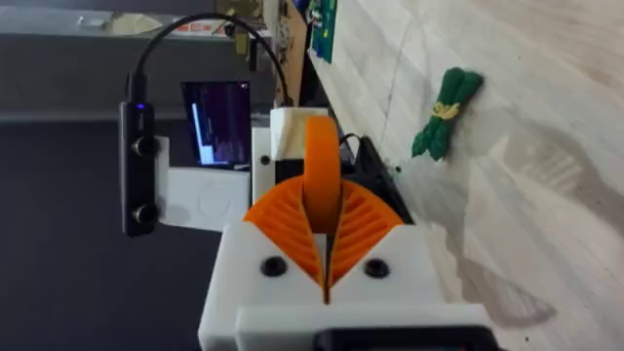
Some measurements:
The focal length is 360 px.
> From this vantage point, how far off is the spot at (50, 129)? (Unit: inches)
134.7in
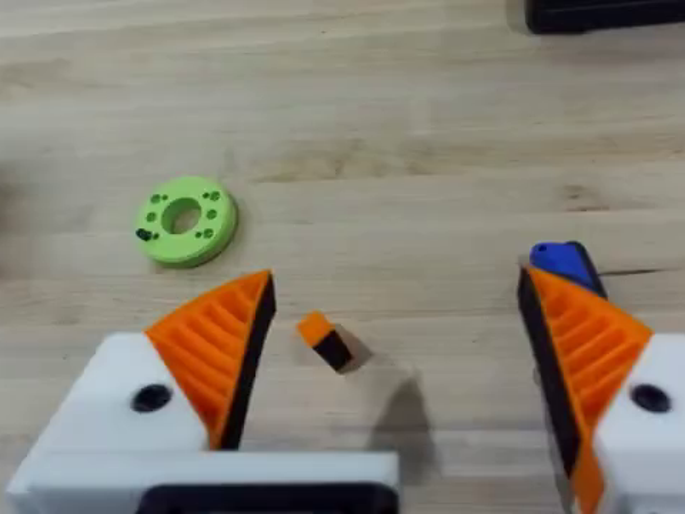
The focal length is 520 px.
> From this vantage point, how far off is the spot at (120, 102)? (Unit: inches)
23.1in
